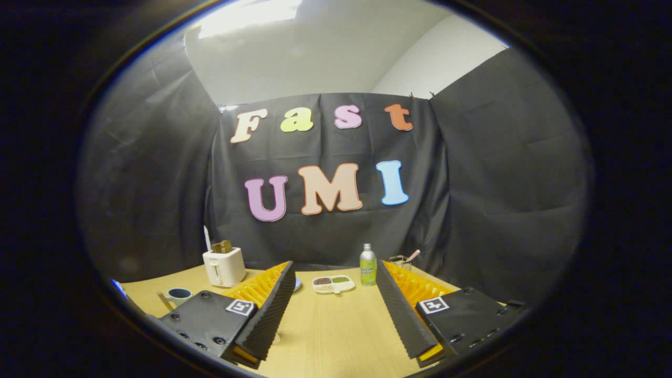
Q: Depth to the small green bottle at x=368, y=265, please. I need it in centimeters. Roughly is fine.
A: The depth is 55 centimeters.
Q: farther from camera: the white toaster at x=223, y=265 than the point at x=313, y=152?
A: no
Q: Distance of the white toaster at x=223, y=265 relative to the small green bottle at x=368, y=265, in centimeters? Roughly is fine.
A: That's roughly 53 centimeters.
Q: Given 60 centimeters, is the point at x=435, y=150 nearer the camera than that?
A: no
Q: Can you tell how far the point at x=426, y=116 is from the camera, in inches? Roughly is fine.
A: Its depth is about 40 inches.
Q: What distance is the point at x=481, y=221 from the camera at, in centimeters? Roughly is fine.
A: That's 62 centimeters.
